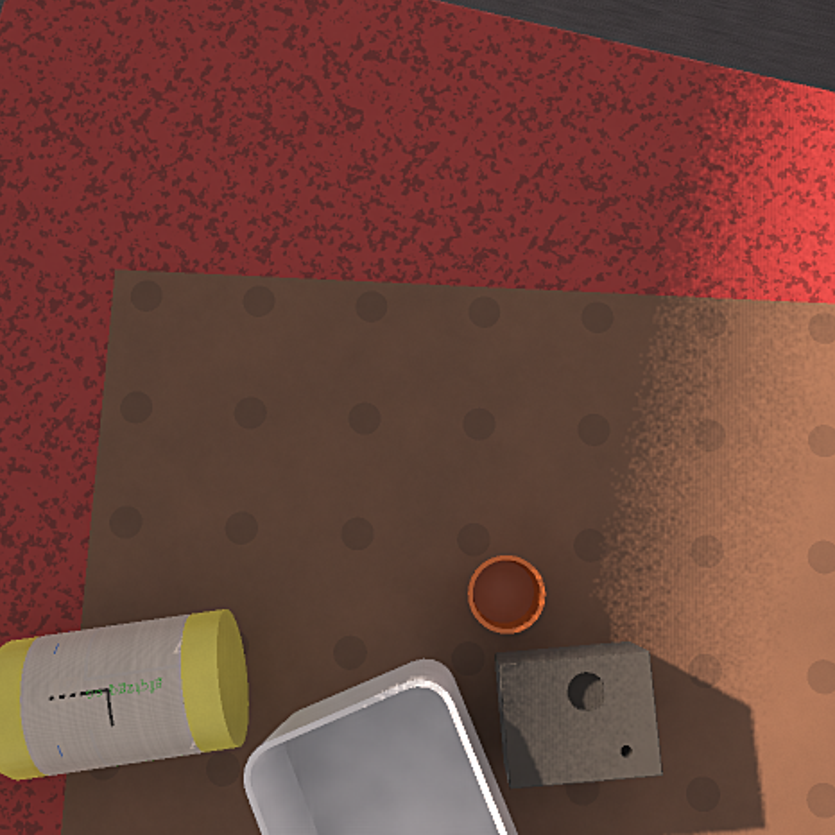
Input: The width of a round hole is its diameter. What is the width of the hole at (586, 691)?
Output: 0.016 m
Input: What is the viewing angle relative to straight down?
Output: 8 degrees
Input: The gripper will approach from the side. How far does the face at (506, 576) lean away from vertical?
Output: 90 degrees
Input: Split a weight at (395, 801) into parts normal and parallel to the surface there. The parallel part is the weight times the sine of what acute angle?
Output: 0 degrees
